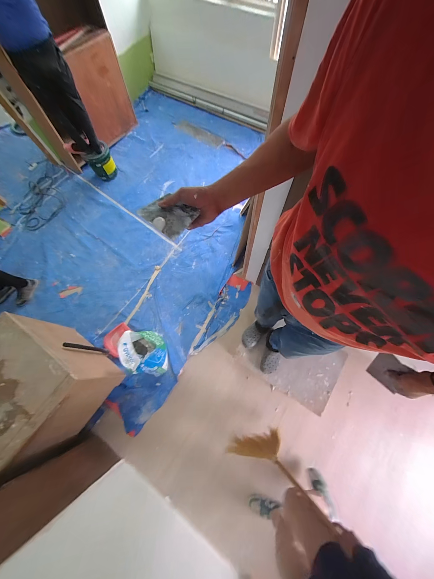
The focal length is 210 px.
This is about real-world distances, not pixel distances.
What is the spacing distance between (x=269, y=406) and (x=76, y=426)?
1448 mm

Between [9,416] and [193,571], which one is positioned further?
[193,571]

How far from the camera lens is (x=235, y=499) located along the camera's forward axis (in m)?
1.529

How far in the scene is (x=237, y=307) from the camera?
6.708ft

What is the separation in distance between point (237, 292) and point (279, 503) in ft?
5.233

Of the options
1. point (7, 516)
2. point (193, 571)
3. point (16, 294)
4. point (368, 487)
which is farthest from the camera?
point (16, 294)

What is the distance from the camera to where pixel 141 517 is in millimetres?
1313

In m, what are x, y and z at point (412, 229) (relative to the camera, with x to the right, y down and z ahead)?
(0.163, -0.050, 0.175)

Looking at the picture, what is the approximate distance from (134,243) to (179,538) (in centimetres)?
235.0

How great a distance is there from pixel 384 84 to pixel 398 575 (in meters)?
2.329

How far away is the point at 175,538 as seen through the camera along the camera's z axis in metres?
1.315

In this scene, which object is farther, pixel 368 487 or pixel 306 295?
pixel 368 487

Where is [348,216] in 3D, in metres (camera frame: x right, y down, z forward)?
(0.137, -0.076, 0.220)

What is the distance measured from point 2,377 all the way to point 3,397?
4.02 inches

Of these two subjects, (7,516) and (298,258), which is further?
(7,516)

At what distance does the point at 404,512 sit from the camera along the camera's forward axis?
1435mm

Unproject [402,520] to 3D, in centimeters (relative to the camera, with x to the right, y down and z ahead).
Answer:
(124.5, 155.1, 141.5)

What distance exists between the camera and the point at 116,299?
2.071 meters

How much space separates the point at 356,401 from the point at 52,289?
9.629ft

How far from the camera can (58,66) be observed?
1589 mm

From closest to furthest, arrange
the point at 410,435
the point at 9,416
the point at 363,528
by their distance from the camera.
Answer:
the point at 9,416 → the point at 363,528 → the point at 410,435

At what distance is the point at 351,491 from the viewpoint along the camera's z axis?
4.728ft

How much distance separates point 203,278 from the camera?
213.5 cm
